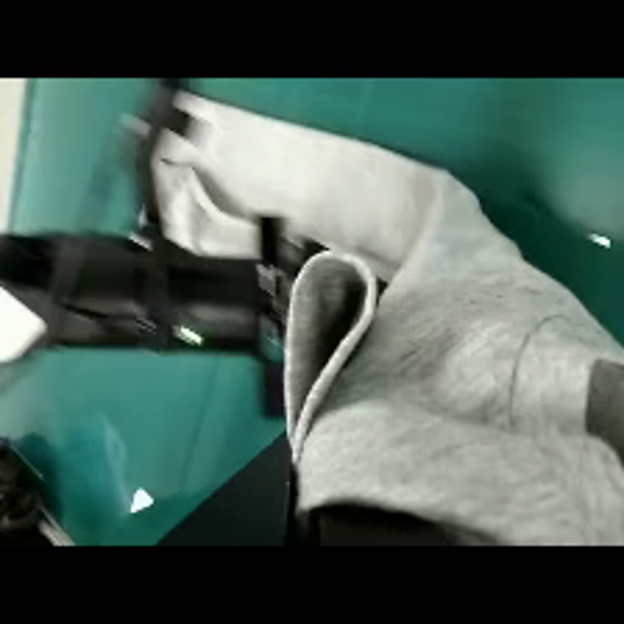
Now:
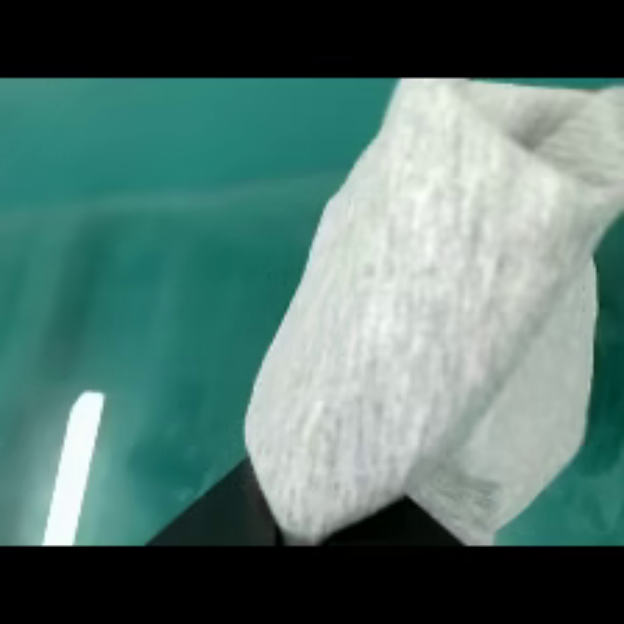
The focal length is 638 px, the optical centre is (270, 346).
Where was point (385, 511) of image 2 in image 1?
on the gripper
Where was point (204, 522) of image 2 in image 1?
on the gripper
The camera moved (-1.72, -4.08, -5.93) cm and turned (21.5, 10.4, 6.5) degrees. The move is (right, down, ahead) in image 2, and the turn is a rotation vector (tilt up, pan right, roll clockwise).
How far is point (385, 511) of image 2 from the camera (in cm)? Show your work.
Match in image 1: it moves with the camera, so can't triangulate
Depth ≈ 13.8 cm
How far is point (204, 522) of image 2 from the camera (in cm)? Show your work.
Match in image 1: it moves with the camera, so can't triangulate
Depth ≈ 13.5 cm
